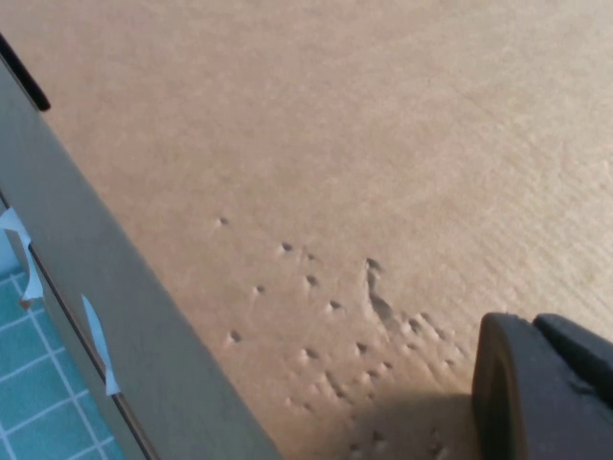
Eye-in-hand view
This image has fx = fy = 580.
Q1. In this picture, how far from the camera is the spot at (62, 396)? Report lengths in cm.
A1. Depth: 40.7 centimetres.

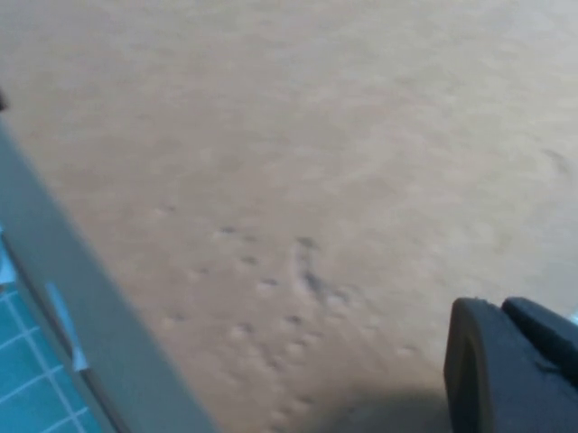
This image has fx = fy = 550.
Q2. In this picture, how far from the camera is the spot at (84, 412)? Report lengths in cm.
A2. Depth: 39.8 centimetres.

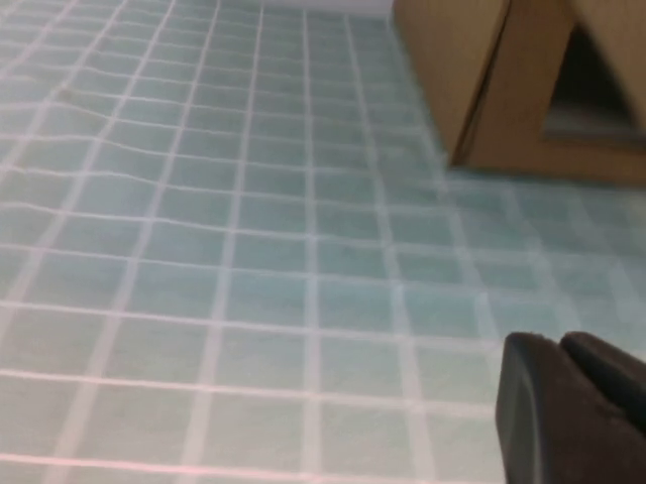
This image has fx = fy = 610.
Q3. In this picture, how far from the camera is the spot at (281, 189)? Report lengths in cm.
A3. Depth: 42.0 centimetres.

